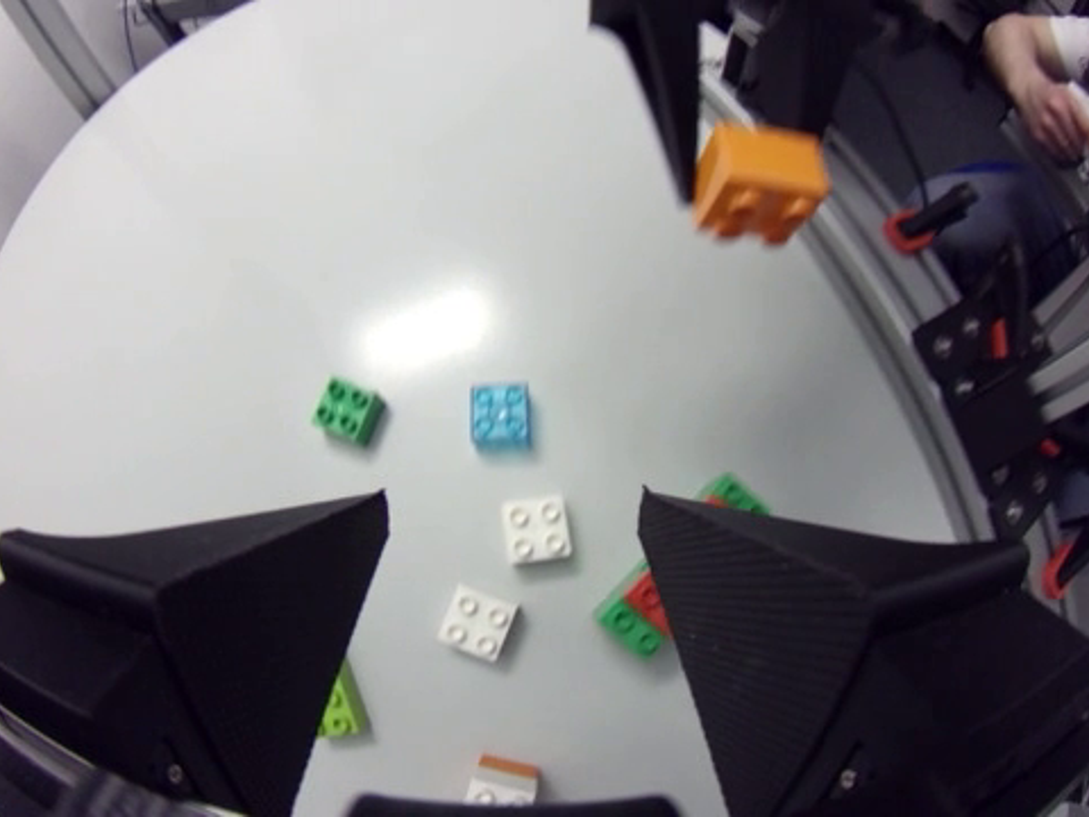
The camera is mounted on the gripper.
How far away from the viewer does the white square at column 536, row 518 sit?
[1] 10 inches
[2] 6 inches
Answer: [1]
